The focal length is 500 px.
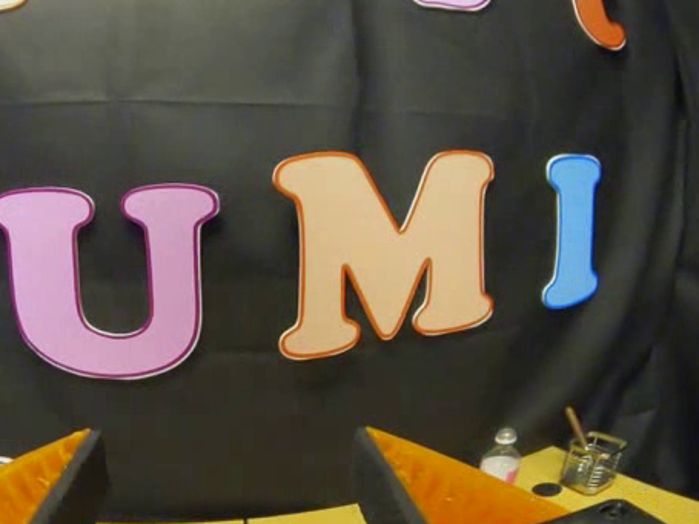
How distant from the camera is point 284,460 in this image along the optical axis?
707 mm

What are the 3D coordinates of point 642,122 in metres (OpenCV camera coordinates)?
(0.634, -0.294, 0.855)

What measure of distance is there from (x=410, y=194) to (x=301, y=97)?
221 mm

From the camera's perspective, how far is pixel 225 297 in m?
0.636

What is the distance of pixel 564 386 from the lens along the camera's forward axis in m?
0.862

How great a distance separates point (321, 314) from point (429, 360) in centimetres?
20.6

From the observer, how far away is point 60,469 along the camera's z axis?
4.20 inches

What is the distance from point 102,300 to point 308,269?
0.282m

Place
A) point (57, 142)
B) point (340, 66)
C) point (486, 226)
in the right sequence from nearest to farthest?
point (57, 142) < point (340, 66) < point (486, 226)

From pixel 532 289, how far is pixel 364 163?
383 mm

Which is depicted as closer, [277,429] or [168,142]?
[168,142]

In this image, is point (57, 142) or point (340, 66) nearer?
point (57, 142)

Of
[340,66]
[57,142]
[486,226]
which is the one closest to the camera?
[57,142]

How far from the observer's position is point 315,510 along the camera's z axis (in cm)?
73.9

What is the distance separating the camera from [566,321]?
84.3 cm

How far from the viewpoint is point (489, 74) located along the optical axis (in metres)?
0.736

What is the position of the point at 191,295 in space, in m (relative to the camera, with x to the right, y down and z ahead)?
(-0.206, 0.053, 0.621)

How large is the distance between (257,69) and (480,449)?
81.5 centimetres

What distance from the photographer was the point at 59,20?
52.8 centimetres

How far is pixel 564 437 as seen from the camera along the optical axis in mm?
887

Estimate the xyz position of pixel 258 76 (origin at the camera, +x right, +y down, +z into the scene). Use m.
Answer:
(-0.116, -0.290, 0.622)

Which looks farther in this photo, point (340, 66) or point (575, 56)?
point (575, 56)

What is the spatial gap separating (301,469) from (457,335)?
33.8 centimetres
